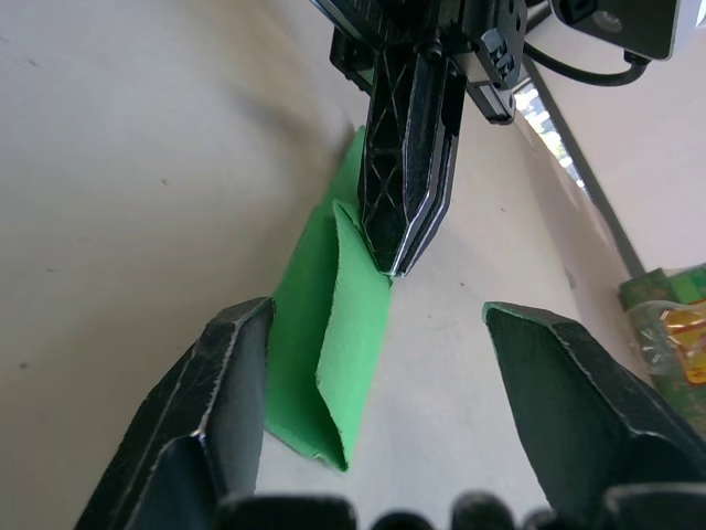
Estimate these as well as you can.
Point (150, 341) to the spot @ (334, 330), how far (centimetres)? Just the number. 4.7
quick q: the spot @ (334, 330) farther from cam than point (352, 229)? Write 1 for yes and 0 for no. 0
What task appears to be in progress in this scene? Robotic grippers appear to be handling or folding a flexible sheet of material on a flat surface.
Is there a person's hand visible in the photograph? No, there is no person's hand visible in the photograph.
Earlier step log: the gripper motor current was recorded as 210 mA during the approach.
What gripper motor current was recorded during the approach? 210 mA
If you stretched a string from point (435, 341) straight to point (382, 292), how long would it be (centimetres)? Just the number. 3.4
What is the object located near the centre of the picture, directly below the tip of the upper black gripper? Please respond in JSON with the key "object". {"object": "folded green sheet of thin, flexible material"}
